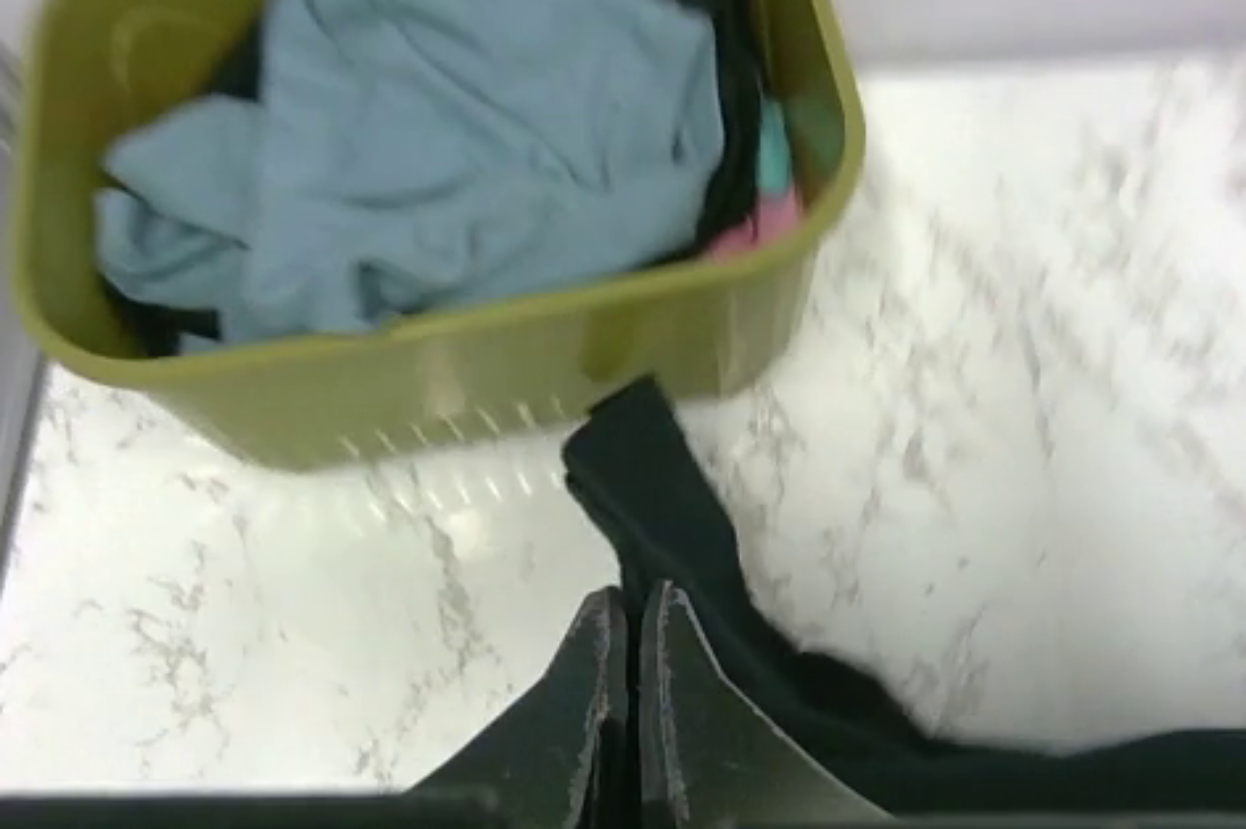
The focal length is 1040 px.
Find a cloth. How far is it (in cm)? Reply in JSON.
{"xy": [484, 125], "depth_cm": 50.2}
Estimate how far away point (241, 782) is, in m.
0.53
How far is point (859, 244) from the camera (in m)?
0.62
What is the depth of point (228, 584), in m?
0.57
